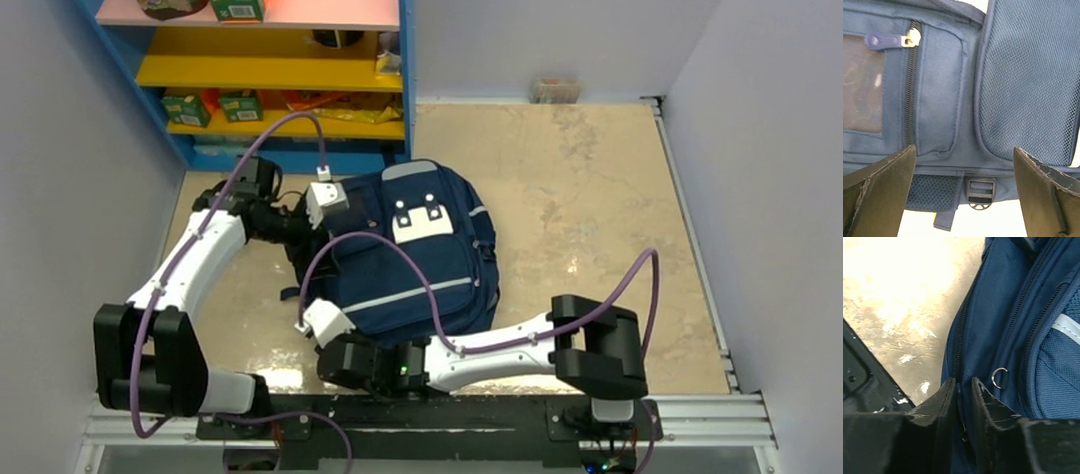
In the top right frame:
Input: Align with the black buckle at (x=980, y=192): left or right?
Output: right
